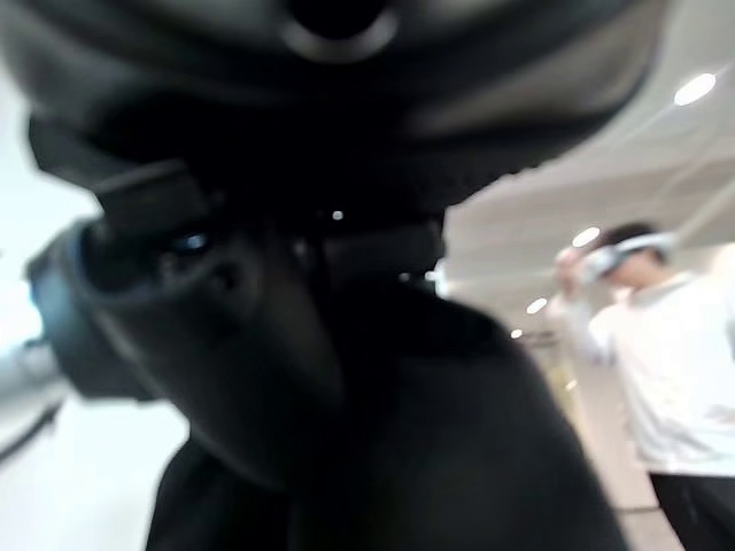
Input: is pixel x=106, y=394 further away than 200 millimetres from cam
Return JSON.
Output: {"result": false}
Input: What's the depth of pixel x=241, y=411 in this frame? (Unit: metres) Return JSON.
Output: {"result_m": 0.07}
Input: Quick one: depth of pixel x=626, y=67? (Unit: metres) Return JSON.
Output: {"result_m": 0.05}
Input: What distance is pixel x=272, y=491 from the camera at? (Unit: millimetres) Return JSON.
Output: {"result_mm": 74}
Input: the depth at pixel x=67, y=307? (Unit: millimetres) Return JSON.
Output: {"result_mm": 70}
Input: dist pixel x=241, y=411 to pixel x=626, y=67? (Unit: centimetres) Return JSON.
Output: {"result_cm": 9}
